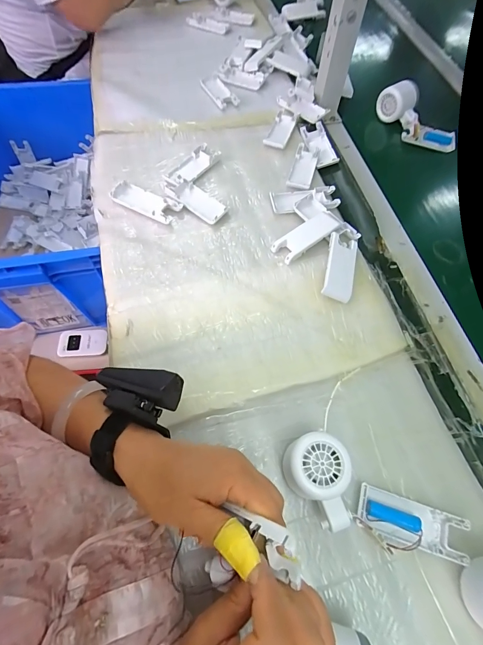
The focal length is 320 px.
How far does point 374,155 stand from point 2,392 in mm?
782

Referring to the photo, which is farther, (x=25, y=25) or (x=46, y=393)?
(x=25, y=25)

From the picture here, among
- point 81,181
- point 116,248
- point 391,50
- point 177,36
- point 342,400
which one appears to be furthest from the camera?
point 391,50

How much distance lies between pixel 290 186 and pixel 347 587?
514 mm

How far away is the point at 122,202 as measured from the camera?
483 millimetres

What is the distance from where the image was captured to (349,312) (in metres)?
0.42

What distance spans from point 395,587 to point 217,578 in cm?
18.3

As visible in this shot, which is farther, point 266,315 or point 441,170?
point 441,170

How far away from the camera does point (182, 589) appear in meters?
0.27

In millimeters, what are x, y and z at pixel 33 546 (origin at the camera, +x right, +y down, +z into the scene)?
(-126, 136, 195)

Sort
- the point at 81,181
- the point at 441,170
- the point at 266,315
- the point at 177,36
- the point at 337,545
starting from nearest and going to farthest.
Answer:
the point at 337,545, the point at 266,315, the point at 441,170, the point at 177,36, the point at 81,181

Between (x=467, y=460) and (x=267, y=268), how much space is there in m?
0.33

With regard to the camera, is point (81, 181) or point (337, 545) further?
point (81, 181)

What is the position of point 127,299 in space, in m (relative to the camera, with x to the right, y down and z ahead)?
(-0.144, -0.029, 0.409)

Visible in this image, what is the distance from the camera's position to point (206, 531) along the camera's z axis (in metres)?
0.20

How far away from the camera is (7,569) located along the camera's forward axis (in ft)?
0.54

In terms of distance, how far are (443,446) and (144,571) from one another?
31.9 centimetres

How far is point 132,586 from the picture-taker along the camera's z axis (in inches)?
9.11

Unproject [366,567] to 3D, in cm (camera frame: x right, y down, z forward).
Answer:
(11.8, 23.2, 29.9)

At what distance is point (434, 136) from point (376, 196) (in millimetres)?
203

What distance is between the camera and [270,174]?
533 mm

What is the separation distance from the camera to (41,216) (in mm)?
806

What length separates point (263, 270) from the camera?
0.44 m
